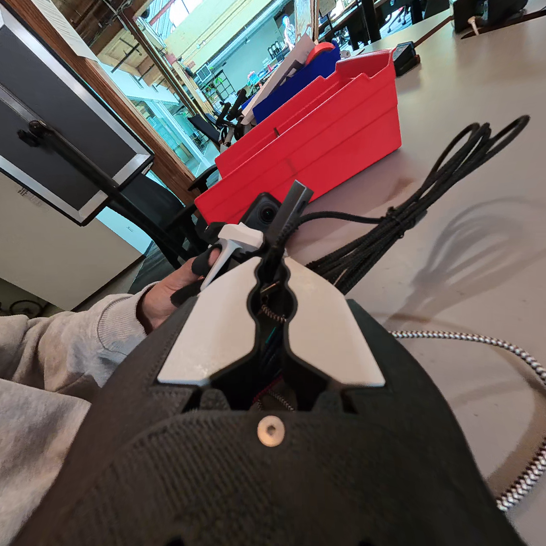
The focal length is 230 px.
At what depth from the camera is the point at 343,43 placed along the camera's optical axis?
3532 millimetres

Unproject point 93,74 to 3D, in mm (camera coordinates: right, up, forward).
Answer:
(-1025, 1136, 1312)

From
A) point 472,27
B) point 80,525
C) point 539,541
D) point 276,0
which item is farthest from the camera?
point 276,0

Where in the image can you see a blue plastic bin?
(285,89)

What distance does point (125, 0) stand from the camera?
4.065 metres

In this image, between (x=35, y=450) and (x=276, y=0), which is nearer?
(x=35, y=450)

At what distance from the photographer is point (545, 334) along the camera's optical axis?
0.383 feet

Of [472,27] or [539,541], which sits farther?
[472,27]

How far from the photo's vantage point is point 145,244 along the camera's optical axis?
4135mm

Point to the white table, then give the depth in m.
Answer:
(472, 88), 0.298 m

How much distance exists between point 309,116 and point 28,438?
16.58 inches

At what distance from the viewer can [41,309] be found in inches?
191.35

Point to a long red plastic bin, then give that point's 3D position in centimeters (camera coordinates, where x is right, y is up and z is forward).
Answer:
[310, 142], at (4.6, 16.0, 28.0)

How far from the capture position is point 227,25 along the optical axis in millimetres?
4837

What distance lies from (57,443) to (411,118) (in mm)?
578

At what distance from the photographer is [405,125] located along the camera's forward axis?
0.334m

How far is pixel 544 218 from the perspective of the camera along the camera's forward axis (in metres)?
0.152

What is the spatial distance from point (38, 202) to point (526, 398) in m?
4.747

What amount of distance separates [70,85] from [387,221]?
673mm

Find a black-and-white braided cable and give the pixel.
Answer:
(443, 336)

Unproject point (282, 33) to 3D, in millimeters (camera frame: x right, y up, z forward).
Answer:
(203, 5096, 4878)
